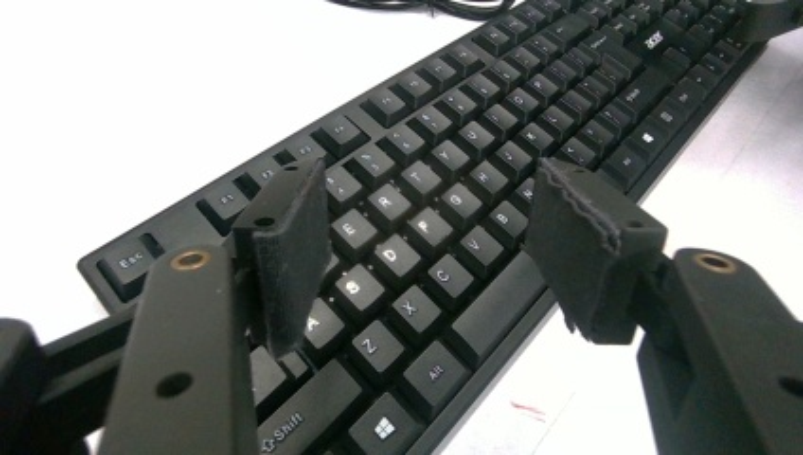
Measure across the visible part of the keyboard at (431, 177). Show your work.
Actual size ≈ 12.9 cm
Edges: (378, 86), (525, 336)
Apparent size = √((525 − 378)² + (336 − 86)²) = 290 px
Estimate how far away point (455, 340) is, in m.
0.14
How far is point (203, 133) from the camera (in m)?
0.20
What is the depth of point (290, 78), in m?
0.22
